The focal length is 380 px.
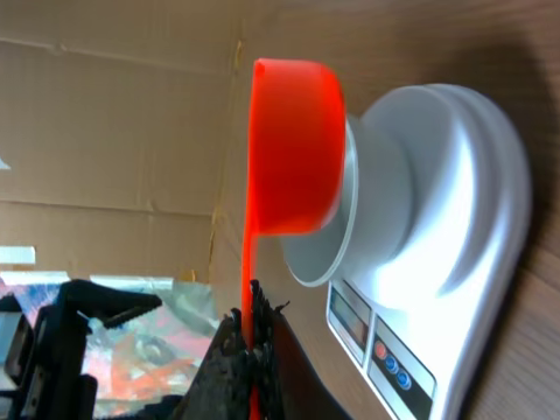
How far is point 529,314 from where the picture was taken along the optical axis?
202 mm

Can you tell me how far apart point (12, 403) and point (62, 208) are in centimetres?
76.5

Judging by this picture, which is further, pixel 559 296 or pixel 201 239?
pixel 201 239

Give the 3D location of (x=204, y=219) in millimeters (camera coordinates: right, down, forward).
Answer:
(-213, 28, 1052)

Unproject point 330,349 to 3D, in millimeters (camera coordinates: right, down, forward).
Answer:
(50, 140, 387)

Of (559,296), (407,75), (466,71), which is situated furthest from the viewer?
(407,75)

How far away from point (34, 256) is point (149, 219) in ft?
1.054

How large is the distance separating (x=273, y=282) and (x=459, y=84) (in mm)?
383

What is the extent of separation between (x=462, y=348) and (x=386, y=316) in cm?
6.6

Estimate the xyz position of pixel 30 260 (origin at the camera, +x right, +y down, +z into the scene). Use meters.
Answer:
(-0.669, 0.137, 0.952)

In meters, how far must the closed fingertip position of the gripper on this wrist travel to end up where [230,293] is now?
0.742

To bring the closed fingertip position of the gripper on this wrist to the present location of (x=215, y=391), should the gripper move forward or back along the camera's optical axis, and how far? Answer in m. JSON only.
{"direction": "back", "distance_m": 0.031}

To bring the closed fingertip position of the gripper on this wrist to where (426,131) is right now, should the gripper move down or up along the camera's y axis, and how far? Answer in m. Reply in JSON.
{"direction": "up", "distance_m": 0.078}

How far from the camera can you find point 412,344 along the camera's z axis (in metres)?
0.247

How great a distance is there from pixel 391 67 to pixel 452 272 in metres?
0.196

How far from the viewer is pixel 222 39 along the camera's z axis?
36.06 inches

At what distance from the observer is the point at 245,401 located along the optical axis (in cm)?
6.1

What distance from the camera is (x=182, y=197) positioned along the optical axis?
1.014m

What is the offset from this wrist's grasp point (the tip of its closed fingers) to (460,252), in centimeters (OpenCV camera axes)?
(9.9, -1.3, 10.4)

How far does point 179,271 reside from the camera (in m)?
1.082

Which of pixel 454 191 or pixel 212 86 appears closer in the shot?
pixel 454 191

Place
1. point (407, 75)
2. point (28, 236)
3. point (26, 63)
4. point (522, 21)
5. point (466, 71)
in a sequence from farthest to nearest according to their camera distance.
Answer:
point (28, 236) → point (26, 63) → point (407, 75) → point (466, 71) → point (522, 21)

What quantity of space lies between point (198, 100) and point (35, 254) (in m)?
0.598

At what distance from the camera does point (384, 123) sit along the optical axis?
0.258 m

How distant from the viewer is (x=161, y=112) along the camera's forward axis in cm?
92.9

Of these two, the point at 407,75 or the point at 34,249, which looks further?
the point at 34,249

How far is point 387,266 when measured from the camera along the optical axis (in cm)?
24.3
